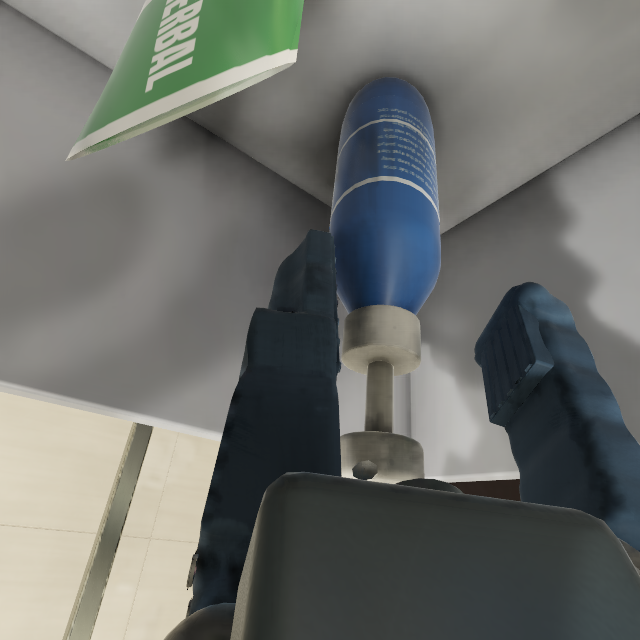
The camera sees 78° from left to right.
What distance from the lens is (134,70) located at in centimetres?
7.3

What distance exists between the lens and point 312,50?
185 mm

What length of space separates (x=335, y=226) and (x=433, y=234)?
39mm

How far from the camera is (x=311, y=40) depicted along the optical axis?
181 mm

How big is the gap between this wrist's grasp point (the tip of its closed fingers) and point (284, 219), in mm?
103

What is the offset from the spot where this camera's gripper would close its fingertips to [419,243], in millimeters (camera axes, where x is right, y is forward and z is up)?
(34, -3, 10)

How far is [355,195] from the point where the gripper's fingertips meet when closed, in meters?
0.033

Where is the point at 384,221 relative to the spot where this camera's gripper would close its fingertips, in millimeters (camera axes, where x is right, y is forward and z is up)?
(21, -5, 18)

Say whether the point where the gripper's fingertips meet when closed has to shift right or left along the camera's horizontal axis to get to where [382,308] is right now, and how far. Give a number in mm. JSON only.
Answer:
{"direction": "right", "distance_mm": 20}

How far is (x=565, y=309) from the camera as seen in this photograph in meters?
0.132

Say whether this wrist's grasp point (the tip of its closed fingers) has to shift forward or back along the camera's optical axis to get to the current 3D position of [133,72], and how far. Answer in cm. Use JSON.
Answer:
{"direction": "back", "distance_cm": 7.7}

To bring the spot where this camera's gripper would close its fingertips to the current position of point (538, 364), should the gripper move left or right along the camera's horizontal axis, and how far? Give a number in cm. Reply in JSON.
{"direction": "right", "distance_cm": 5.8}

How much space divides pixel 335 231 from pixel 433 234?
0.038 m

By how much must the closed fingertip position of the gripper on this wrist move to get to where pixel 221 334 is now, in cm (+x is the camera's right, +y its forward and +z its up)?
(-4.9, 3.9, -2.5)

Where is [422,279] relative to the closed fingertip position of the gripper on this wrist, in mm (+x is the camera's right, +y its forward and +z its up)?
(37, 3, -2)

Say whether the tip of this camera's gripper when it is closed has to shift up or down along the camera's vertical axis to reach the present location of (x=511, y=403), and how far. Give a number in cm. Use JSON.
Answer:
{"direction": "down", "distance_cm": 4.3}

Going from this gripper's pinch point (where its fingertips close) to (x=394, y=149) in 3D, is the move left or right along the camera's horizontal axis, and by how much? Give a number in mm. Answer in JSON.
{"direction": "right", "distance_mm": 28}

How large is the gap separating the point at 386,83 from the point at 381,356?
0.130 metres

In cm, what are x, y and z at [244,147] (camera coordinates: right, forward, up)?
(-4.5, 23.5, 10.2)

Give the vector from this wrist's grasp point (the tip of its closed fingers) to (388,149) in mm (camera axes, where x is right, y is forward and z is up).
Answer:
(25, 12, 51)
